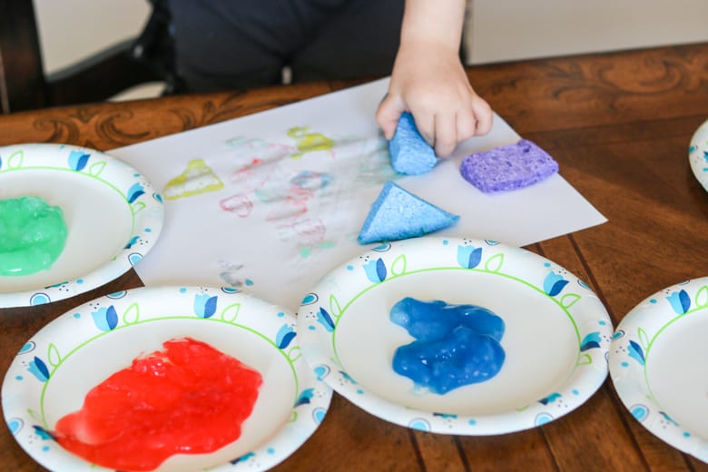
Longest visible extent of the white paper plate at pixel column 458, row 275? Use a full sentence.
The longest side of the white paper plate at pixel column 458, row 275 is approximately 7.6 in.

Need the blue triangular sponge at pixel column 402, row 217's length. Use a full sentence.
The actual length of the blue triangular sponge at pixel column 402, row 217 is close to 2.6 in.

Measure the purple sponge at pixel column 508, row 167 for me, longest side. Use a full sentence.
Measured along its longest side, the purple sponge at pixel column 508, row 167 is about 2.9 in.

